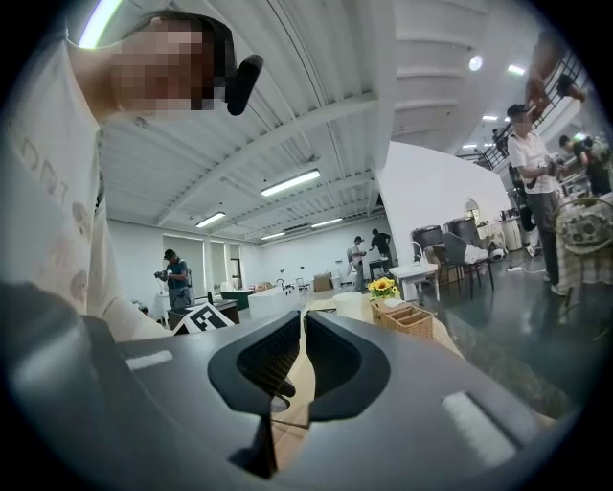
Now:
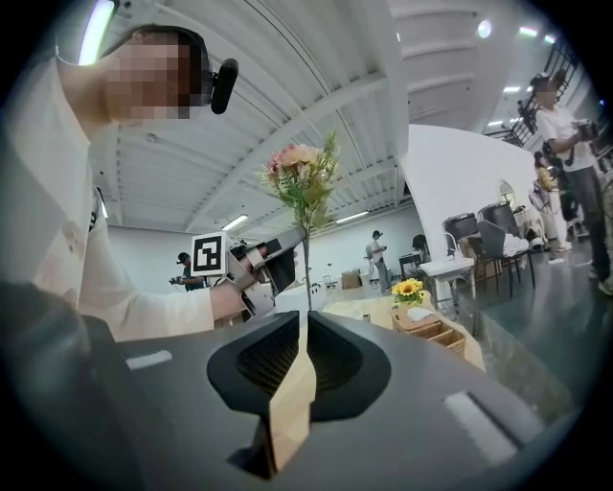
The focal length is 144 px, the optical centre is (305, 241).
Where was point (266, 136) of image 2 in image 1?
[256, 137]
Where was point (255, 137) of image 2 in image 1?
[245, 137]
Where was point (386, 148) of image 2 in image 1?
[365, 161]
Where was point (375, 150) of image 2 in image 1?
[356, 162]
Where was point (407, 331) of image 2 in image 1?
[386, 314]
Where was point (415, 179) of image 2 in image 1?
[388, 192]
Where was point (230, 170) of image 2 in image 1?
[214, 166]
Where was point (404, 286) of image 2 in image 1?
[379, 283]
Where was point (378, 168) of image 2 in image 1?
[356, 179]
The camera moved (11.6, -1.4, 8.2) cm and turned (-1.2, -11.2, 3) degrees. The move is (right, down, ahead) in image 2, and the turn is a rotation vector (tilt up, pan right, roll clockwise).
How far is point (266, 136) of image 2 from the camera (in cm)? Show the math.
In image 1: (256, 137)
Lens distortion: too large to triangulate
Depth ≈ 173.6 cm
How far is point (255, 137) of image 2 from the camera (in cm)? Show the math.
In image 1: (245, 137)
Lens distortion: too large to triangulate
Depth ≈ 170.8 cm
